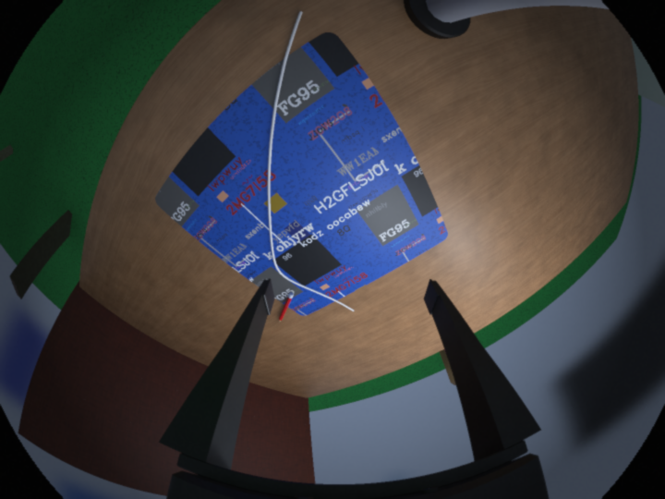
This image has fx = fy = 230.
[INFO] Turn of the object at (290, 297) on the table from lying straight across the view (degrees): 67
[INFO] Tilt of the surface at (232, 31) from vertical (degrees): 90
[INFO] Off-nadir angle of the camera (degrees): 40
